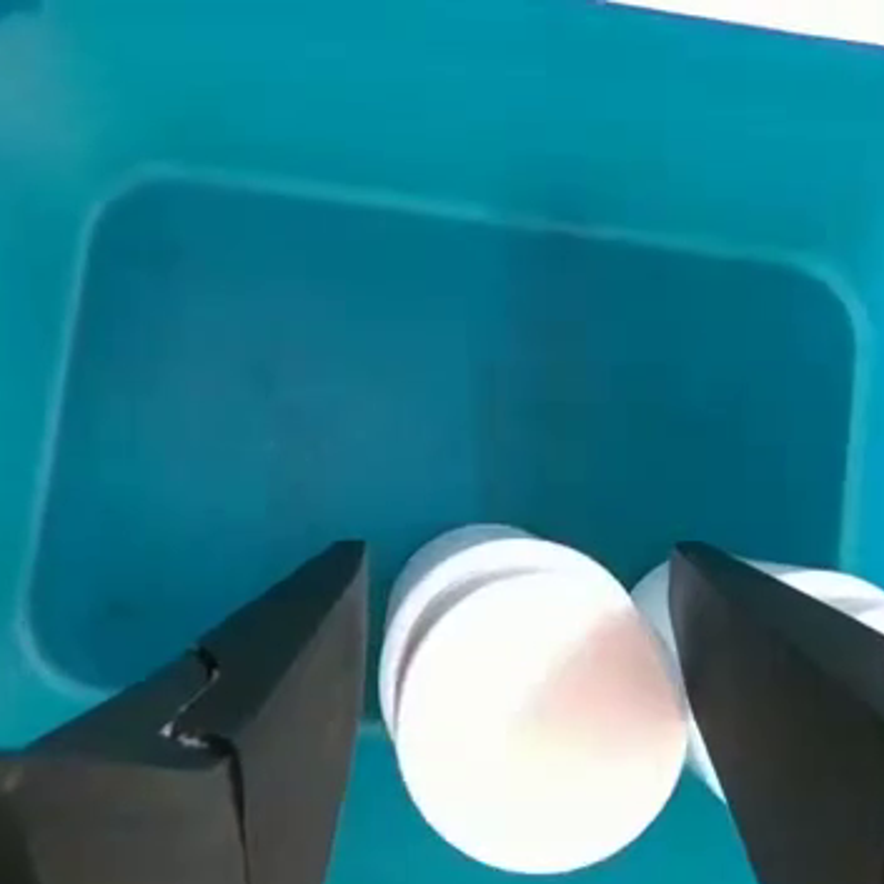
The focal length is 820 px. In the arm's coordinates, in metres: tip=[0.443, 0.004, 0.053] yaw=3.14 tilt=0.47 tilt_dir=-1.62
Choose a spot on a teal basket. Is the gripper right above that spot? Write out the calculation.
Teal basket: at (274, 276)
Going straight down, the gripper lands at: (537, 588)
Gap right in the picture ≈ -0.048 m
Gap up in the picture ≈ 0.062 m
Picture right, in the arm's axes = (cos(yaw), sin(yaw)) = (cos(3.14), sin(3.14)) = (-1.000, 0.002)
Picture up, in the arm's axes = (-sin(yaw), cos(yaw)) = (-0.002, -1.000)
Move = gap right × picture right + gap up × picture up = -0.048 × (-1.000, 0.002) + 0.062 × (-0.002, -1.000) = (0.048, -0.062) m
New position = tip + move = (0.443, 0.004) + (0.048, -0.062) = (0.491, -0.058) m
Length of the move = √(0.048² + (-0.062)²) = 0.078 m
Lined up (within 0.02 m)? 0.078 ≥ 0.02, so no
